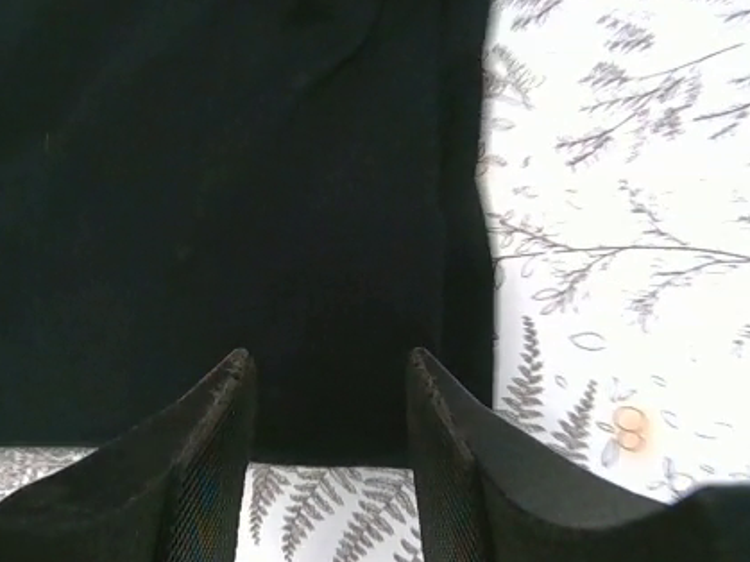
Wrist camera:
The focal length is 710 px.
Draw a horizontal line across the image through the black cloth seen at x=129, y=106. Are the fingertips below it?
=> Yes.
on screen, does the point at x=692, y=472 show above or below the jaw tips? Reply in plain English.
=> The point at x=692, y=472 appears below the jaw tips in the image.
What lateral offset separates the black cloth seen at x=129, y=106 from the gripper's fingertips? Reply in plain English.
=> I'd say 7 cm left.
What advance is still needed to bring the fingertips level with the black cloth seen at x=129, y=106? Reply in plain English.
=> Around 12 cm to go.
